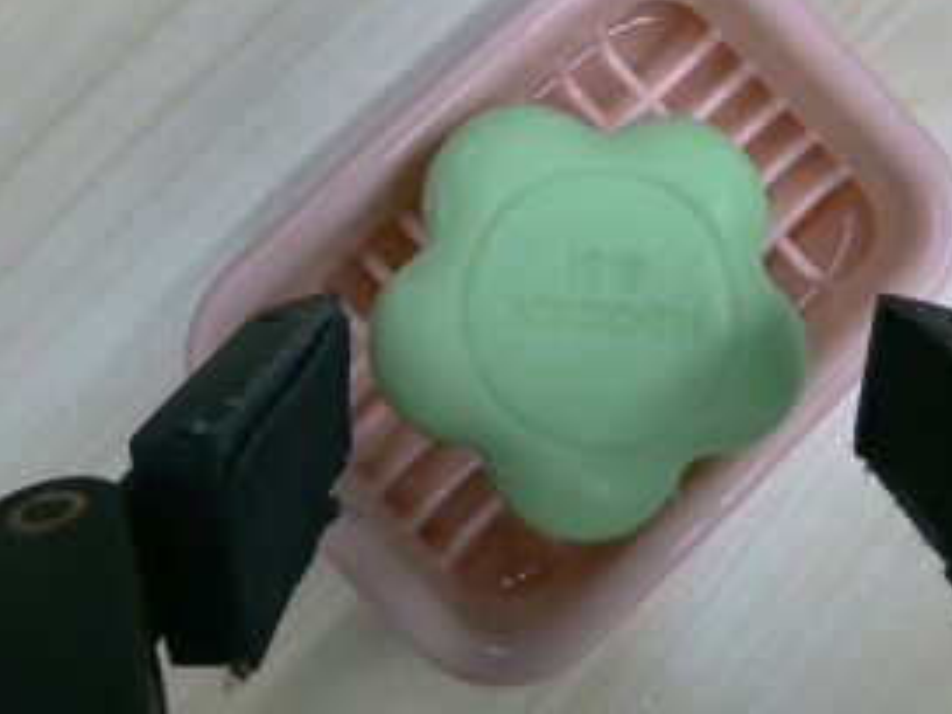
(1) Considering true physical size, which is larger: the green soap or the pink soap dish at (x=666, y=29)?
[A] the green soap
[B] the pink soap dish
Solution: B
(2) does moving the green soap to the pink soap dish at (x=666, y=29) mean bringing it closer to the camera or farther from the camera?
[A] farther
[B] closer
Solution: A
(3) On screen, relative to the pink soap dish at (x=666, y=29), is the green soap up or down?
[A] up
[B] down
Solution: B
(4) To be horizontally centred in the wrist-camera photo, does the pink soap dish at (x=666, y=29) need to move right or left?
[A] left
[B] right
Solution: A
